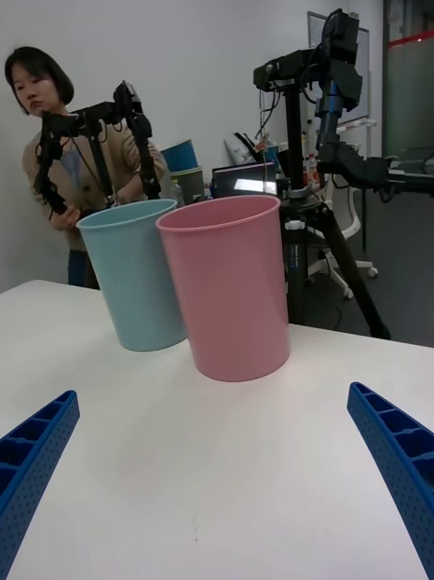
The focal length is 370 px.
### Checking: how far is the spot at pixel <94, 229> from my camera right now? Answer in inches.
20.7 in.

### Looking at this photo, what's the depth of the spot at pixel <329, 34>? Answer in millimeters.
677 mm.

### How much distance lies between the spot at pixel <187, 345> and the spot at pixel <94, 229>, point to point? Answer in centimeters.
23.4 cm.

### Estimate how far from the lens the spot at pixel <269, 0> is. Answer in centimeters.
290.5 cm.

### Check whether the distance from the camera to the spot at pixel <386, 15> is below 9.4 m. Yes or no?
Yes.

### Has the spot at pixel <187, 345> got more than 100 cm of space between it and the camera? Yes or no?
No.

